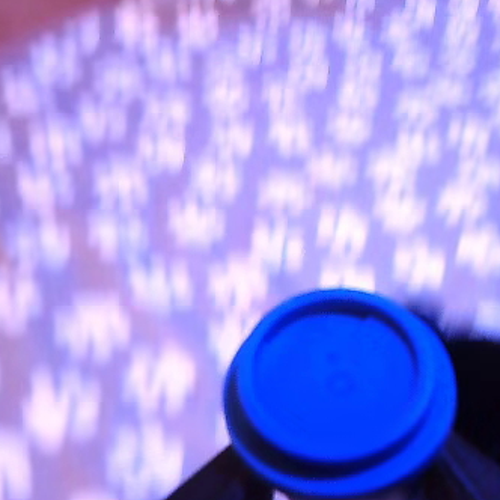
What's the cup at pixel [339, 386]'s width, in cm?
Roughly 3.3 centimeters.
